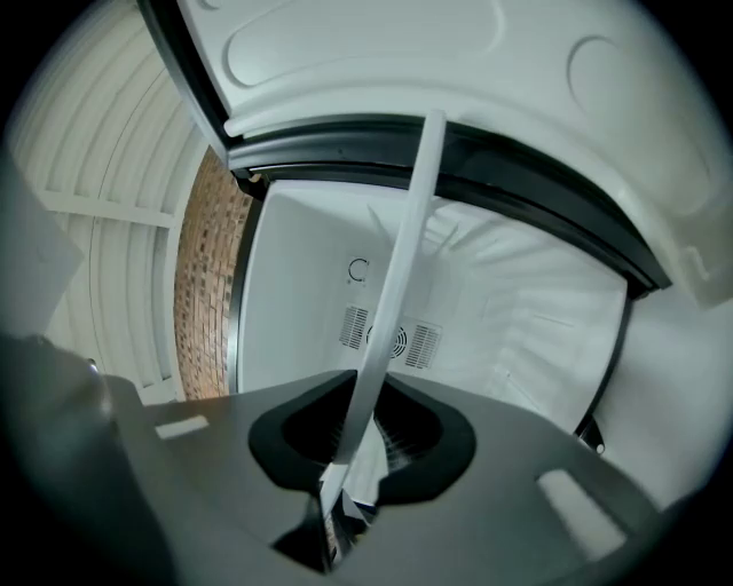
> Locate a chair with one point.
This photo doesn't show any chair.
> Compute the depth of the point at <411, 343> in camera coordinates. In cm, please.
Roughly 32.4 cm
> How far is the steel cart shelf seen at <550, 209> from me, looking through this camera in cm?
I'd need a view that shows the steel cart shelf, and this one doesn't.
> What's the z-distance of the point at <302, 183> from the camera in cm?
Roughly 14.4 cm
